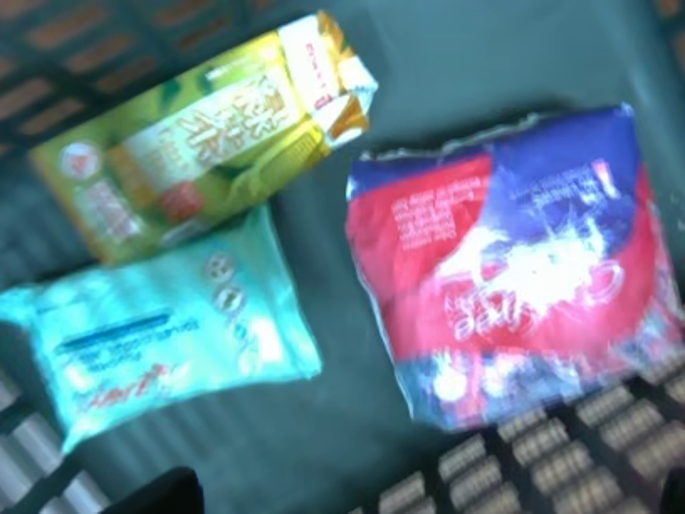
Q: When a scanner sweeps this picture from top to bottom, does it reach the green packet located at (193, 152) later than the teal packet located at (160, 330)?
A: no
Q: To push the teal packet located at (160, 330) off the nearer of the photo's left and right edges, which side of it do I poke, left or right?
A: right
